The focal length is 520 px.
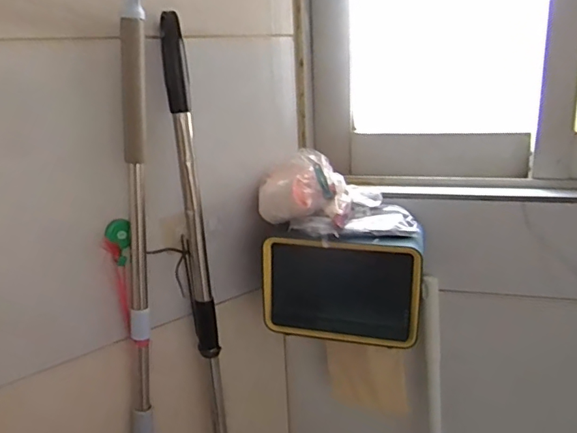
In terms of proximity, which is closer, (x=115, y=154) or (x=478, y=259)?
(x=115, y=154)

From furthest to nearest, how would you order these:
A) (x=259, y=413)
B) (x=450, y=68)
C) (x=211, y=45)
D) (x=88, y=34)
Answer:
(x=259, y=413) > (x=450, y=68) > (x=211, y=45) > (x=88, y=34)

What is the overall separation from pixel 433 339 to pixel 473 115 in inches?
14.64

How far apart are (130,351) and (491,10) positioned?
0.744 metres

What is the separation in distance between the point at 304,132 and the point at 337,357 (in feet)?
1.270

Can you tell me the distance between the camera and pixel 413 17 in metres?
0.894

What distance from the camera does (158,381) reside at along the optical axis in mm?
824

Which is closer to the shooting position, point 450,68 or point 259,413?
point 450,68

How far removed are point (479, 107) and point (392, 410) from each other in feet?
1.688

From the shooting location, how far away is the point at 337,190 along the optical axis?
750 mm

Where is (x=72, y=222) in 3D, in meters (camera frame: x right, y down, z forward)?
(-0.279, 0.007, 0.670)

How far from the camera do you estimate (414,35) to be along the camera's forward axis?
89.7 cm

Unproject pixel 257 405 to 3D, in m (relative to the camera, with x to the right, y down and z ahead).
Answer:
(-0.058, 0.348, 0.955)

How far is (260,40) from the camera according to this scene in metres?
0.782

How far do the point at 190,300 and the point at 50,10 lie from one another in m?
0.423

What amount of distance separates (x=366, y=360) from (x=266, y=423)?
0.260 meters

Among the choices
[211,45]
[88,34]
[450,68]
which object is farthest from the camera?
[450,68]

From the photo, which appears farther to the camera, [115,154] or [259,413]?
[259,413]

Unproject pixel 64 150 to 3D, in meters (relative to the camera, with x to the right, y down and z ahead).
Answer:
(-0.282, -0.082, 0.653)

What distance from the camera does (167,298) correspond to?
30.48 inches

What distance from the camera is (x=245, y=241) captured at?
2.802 ft

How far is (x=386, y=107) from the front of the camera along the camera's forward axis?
3.093 feet

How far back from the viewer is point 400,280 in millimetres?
726
